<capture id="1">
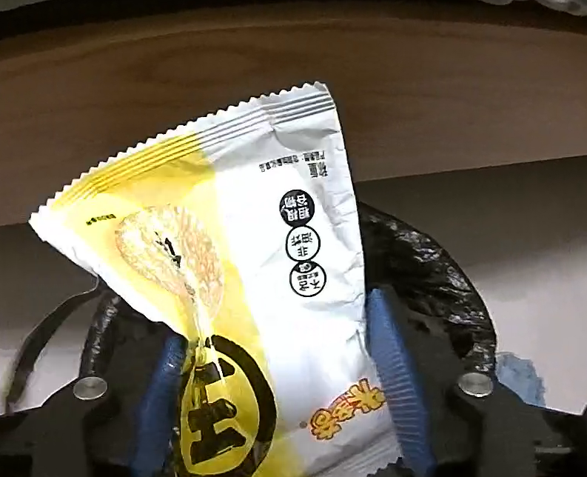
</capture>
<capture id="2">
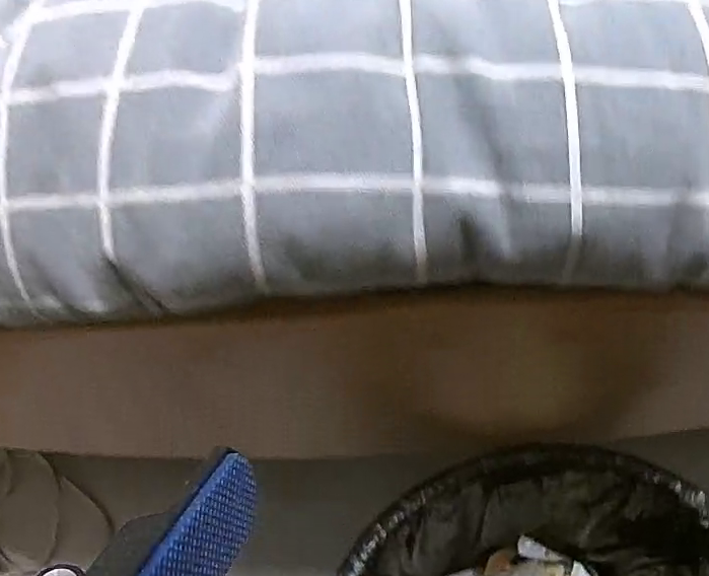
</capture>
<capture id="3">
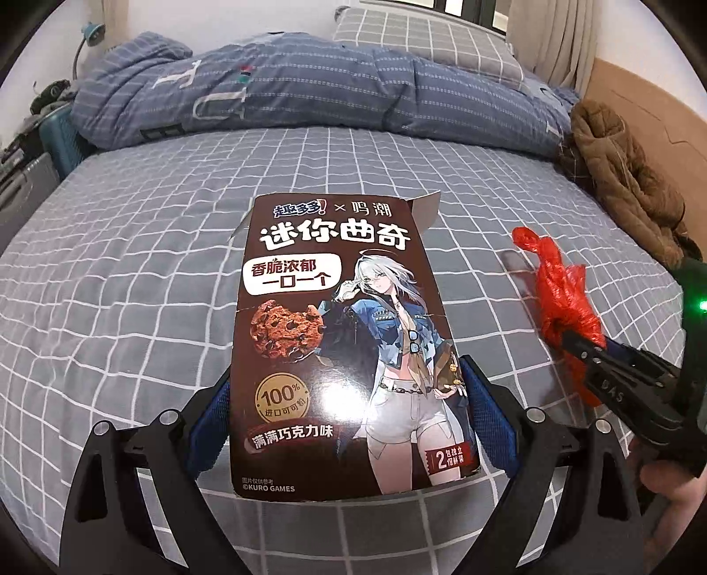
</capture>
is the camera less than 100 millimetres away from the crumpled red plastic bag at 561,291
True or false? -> False.
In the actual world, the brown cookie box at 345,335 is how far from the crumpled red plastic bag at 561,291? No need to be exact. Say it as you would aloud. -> Two hundred six millimetres.
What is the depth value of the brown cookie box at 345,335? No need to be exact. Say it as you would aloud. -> One hundred one millimetres.
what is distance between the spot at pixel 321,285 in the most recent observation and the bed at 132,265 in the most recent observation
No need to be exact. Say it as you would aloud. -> Two hundred fifty-six millimetres.
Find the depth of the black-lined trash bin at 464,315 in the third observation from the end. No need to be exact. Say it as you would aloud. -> Three hundred two millimetres.
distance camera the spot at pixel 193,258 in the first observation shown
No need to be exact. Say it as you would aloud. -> One hundred ten millimetres.
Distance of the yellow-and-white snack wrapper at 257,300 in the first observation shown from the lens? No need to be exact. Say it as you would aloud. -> One hundred ten millimetres.
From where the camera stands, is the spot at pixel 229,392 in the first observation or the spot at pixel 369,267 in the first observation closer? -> The spot at pixel 229,392 in the first observation.
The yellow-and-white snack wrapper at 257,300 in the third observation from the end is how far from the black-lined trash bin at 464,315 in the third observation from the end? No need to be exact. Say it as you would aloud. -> Two hundred thirty-four millimetres.
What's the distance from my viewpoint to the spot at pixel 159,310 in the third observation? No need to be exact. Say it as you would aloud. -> One hundred ninety-five millimetres.
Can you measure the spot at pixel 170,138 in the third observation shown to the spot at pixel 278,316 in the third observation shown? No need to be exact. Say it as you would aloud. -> Seven hundred seventy millimetres.
